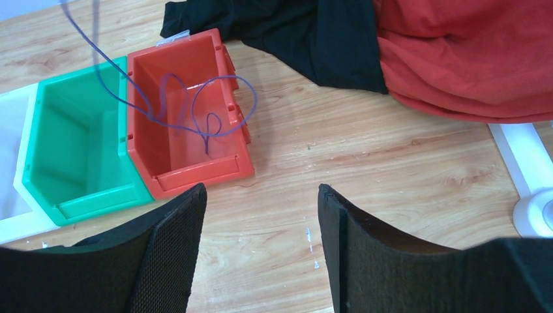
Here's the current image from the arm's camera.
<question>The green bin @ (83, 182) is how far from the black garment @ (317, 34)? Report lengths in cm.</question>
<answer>35.7 cm.</answer>
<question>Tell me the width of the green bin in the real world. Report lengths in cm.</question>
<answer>12.1 cm.</answer>
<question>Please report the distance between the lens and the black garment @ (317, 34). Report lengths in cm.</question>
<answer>34.0 cm.</answer>
